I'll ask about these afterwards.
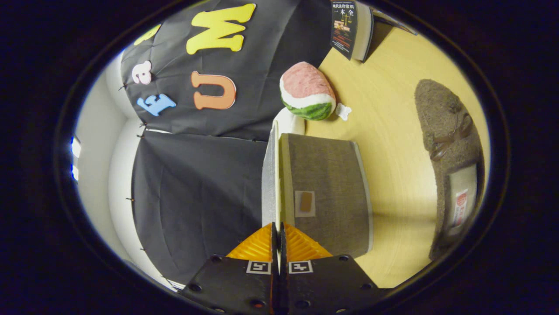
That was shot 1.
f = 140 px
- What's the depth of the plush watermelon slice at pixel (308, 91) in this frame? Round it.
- Maybe 32 cm.
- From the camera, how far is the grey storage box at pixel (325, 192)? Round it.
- Depth: 20 cm.
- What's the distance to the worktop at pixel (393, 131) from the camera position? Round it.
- I'd estimate 19 cm.
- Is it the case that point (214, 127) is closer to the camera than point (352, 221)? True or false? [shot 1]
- False.
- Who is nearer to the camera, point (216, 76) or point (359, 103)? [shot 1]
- Point (359, 103) is closer to the camera.
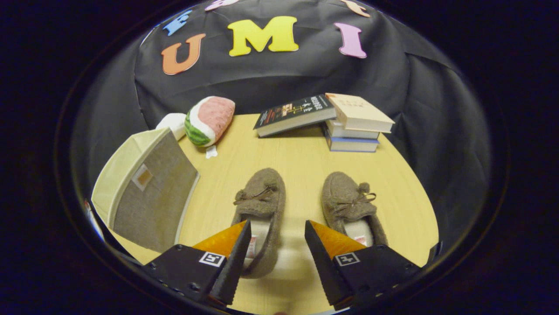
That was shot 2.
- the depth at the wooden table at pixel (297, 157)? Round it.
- Looks like 38 cm.
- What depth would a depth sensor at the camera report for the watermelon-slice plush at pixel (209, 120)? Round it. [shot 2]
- Maybe 39 cm.
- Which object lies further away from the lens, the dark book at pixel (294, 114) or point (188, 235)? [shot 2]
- The dark book at pixel (294, 114) is further away.
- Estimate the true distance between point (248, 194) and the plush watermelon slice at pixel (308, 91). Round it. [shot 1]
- Roughly 94 cm in a straight line.
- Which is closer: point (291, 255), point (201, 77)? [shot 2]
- Point (291, 255) is nearer the lens.
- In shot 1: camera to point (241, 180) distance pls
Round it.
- It's roughly 103 cm from the lens.
